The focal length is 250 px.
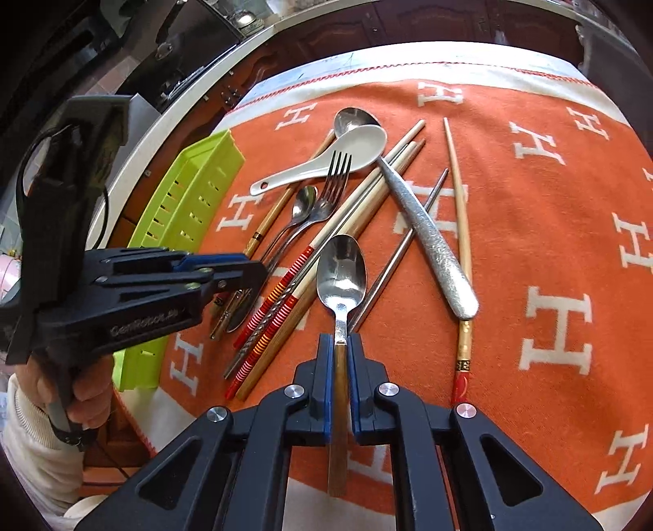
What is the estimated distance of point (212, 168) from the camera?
0.22 metres

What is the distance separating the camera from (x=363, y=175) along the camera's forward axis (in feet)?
0.59

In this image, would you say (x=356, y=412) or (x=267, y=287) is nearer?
(x=356, y=412)

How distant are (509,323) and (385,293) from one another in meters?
0.07

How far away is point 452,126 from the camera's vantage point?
0.548 ft

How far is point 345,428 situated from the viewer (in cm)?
10.0

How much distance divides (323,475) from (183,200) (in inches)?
9.73

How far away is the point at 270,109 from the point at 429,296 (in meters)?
0.34

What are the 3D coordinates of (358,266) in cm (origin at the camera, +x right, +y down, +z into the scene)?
(1.2, -0.8, 14.2)

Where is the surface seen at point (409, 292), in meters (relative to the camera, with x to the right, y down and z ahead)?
(0.040, 0.006, 0.136)

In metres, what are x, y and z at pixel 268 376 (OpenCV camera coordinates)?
(-0.045, 0.062, 0.150)

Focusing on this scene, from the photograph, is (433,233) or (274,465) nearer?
(274,465)

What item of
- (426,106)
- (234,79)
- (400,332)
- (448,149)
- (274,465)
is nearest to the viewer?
(274,465)

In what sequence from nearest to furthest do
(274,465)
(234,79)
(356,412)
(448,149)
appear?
(274,465) → (356,412) → (448,149) → (234,79)

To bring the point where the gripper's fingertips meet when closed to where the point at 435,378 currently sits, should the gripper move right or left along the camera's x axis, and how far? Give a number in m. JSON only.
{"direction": "right", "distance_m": 0.049}

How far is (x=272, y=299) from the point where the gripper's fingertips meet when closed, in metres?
0.06

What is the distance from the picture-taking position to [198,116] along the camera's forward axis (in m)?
0.40

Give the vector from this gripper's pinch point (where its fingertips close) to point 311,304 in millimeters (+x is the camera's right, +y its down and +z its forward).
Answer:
(-17, -22, 27)

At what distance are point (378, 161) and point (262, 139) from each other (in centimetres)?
17.5

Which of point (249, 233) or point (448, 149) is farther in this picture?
point (249, 233)

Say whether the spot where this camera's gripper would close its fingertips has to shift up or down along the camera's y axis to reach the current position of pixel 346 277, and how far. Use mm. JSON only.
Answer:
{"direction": "up", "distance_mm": 38}

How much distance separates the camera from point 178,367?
0.18m

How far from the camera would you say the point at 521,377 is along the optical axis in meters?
0.10

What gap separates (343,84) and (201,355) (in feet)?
1.12

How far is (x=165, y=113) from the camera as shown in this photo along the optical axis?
0.32 meters

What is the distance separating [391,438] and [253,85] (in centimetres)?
80.6

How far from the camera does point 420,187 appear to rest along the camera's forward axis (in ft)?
0.52
